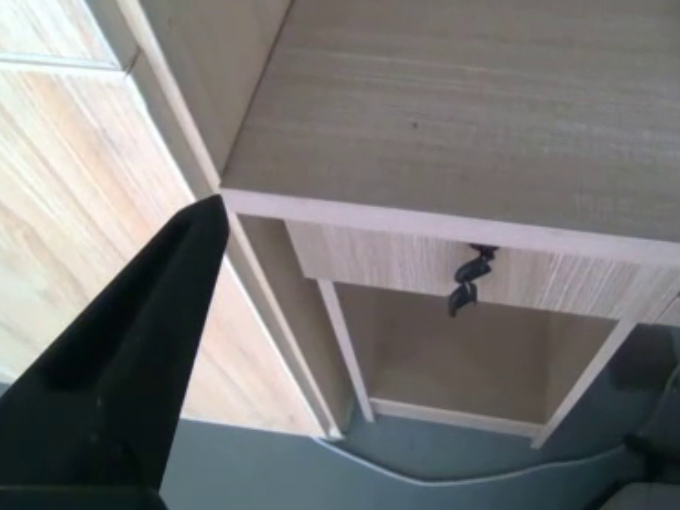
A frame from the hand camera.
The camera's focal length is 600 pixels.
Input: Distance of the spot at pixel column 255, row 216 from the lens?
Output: about 17.3 inches
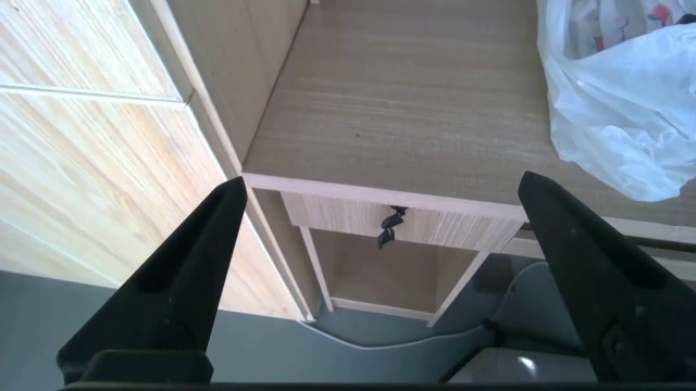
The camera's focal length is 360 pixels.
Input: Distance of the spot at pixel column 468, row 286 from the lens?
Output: about 39.1 inches
